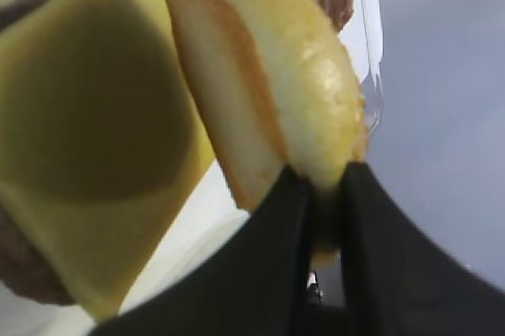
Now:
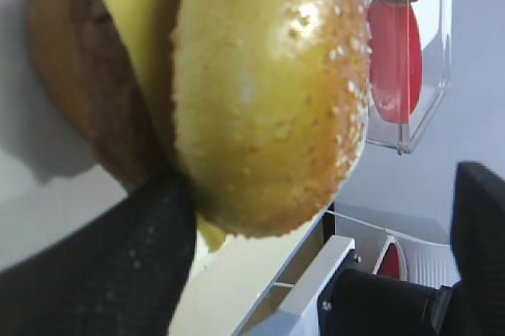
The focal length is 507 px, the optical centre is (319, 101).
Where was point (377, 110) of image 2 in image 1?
hidden
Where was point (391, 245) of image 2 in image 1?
hidden
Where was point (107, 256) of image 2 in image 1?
on the gripper
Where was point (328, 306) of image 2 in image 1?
out of view
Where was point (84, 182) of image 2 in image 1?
out of view
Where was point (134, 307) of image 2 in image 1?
on the gripper
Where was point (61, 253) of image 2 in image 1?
on the gripper
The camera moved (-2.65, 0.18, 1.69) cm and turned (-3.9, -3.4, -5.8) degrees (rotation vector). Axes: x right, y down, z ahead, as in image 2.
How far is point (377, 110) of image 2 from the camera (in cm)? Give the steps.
Match in image 1: hidden, so can't triangulate
Depth ≈ 32.4 cm
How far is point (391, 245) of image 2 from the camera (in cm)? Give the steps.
Match in image 1: hidden, so can't triangulate
Depth ≈ 215.3 cm
